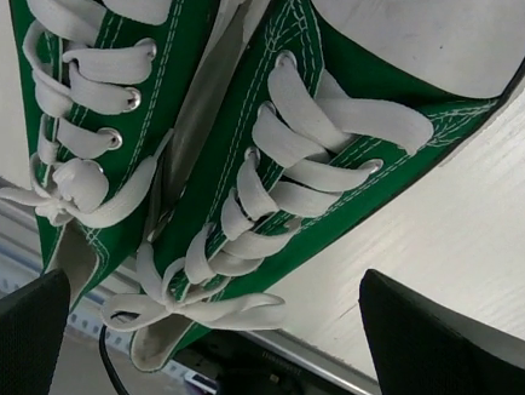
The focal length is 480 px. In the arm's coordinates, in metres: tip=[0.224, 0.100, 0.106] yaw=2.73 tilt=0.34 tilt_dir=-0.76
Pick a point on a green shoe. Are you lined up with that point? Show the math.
Green shoe: pixel (120, 6)
Where the gripper would land: (238, 220)
Gap right in the image ≈ -0.038 m
Gap up in the image ≈ 0.067 m
Image right, in the arm's axes = (cos(yaw), sin(yaw)) = (cos(2.73), sin(2.73)) = (-0.916, 0.400)
Image up, in the arm's axes = (-sin(yaw), cos(yaw)) = (-0.400, -0.916)
Move = gap right × image right + gap up × image up = -0.038 × (-0.916, 0.400) + 0.067 × (-0.400, -0.916) = (0.008, -0.077) m
Target = tip + move = (0.224, 0.100) + (0.008, -0.077) = (0.232, 0.023) m
Length of the move = √(0.008² + (-0.077)²) = 0.077 m
Lined up (within 0.02 m)? 0.077 ≥ 0.02, so no
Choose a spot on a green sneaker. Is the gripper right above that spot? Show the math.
Green sneaker: pixel (394, 36)
Where the gripper would land: (238, 220)
Gap right in the image ≈ 0.038 m
Gap up in the image ≈ 0.061 m
Image right, in the arm's axes = (cos(yaw), sin(yaw)) = (cos(2.73), sin(2.73)) = (-0.916, 0.400)
Image up, in the arm's axes = (-sin(yaw), cos(yaw)) = (-0.400, -0.916)
Move = gap right × image right + gap up × image up = 0.038 × (-0.916, 0.400) + 0.061 × (-0.400, -0.916) = (-0.059, -0.041) m
Target = tip + move = (0.224, 0.100) + (-0.059, -0.041) = (0.165, 0.059) m
Length of the move = √((-0.059)² + (-0.041)²) = 0.072 m
Lined up (within 0.02 m)? 0.072 ≥ 0.02, so no
